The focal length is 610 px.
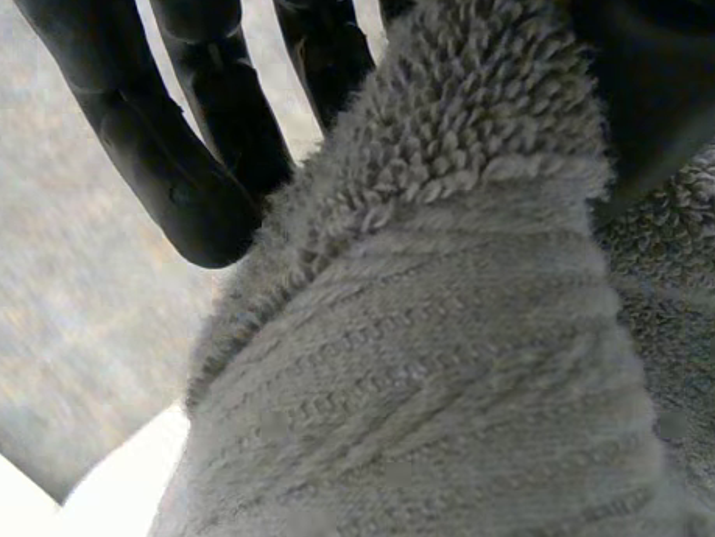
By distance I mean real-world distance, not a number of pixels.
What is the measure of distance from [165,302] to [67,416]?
0.162 meters

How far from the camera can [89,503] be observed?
635 millimetres

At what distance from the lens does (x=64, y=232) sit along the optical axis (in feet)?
2.113

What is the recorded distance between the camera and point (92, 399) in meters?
0.685

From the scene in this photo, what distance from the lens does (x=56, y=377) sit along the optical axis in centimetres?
66.9

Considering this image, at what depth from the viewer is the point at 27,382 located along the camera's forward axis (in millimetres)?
661

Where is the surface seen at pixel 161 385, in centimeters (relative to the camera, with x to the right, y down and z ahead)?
(-22.2, 13.3, 70.4)

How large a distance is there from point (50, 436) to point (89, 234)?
22.7cm

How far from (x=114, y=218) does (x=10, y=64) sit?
17.3 cm

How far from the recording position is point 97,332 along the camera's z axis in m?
0.672

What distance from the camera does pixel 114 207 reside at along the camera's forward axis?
65.4 cm

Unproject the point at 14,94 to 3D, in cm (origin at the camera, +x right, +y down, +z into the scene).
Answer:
(-33.2, -17.0, 60.6)

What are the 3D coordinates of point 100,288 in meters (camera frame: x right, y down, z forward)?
(-0.274, 0.022, 0.665)

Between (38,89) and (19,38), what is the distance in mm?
49

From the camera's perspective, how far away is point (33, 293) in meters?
0.646

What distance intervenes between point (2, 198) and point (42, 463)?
0.943 feet

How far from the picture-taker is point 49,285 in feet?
2.129
